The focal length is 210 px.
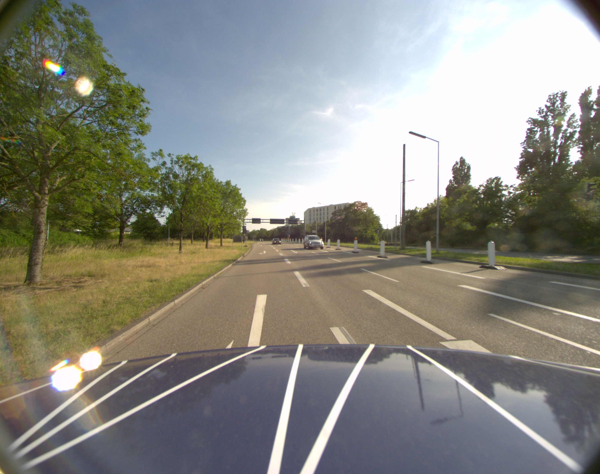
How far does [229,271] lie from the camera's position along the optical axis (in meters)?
10.8

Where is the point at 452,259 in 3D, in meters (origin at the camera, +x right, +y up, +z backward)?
(9.54, -1.27, -13.27)

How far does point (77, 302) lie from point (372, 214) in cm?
6134

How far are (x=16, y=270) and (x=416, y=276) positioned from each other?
15957 mm

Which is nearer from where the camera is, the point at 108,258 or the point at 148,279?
the point at 148,279

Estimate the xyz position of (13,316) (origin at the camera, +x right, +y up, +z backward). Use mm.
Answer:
(-6168, -1658, -4517)

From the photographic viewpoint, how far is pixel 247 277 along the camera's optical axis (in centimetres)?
916

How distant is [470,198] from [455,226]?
22.9 feet

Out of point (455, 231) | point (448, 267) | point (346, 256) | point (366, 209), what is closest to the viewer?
point (448, 267)

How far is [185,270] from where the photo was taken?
10.3m

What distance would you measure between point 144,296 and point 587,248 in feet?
118

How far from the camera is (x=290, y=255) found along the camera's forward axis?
19367mm

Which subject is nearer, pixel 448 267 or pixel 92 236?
pixel 448 267

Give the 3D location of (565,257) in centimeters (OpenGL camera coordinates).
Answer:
(2351, -166, -1877)

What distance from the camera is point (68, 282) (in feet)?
27.0

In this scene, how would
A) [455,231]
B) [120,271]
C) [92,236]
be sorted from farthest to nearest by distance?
[455,231]
[92,236]
[120,271]

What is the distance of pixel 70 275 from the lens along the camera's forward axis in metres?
8.89

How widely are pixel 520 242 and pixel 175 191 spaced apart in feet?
130

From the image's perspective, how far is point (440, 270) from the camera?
1023 centimetres

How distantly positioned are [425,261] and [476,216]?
95.4 ft

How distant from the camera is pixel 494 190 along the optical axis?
34.0 meters

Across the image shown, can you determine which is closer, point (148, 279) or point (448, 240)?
point (148, 279)

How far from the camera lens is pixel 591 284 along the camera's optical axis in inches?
270
